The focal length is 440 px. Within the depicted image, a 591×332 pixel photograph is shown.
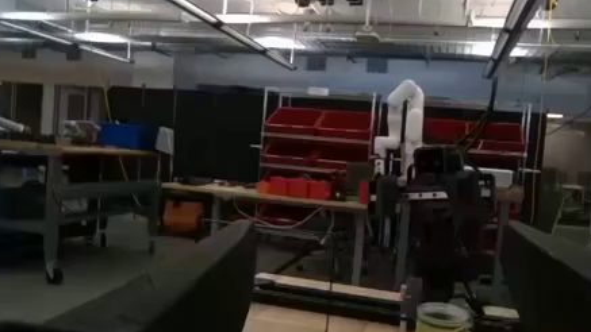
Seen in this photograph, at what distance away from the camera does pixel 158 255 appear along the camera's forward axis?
3939 millimetres

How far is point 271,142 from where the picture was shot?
3.60 meters

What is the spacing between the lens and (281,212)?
3.41 metres

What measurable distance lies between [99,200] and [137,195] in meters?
0.28

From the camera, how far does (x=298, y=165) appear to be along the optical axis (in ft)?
11.49

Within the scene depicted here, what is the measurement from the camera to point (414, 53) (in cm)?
478.5

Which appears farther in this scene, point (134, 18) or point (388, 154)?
point (134, 18)

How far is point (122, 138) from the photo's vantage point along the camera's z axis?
12.171 feet

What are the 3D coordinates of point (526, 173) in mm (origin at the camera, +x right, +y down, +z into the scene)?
(1964, 63, 3504)

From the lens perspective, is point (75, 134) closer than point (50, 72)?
Yes

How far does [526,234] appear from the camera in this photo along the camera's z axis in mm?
92

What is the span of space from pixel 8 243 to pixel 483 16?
14.712 feet

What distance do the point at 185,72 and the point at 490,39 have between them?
339.0cm

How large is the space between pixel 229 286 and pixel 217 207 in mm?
3484

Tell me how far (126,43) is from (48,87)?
0.93 m

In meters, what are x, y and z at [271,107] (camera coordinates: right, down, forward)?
(-0.189, -0.485, 3.681)

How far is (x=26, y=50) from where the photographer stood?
5.03 meters

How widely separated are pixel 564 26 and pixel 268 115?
280.9 cm

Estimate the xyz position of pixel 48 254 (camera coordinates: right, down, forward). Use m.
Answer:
(-1.700, 0.616, 3.239)

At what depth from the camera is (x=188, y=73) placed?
5173 mm

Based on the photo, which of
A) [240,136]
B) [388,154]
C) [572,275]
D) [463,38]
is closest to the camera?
[572,275]

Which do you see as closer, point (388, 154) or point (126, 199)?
point (388, 154)

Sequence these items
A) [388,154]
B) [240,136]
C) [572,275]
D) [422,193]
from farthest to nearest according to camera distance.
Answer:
[240,136] → [388,154] → [422,193] → [572,275]
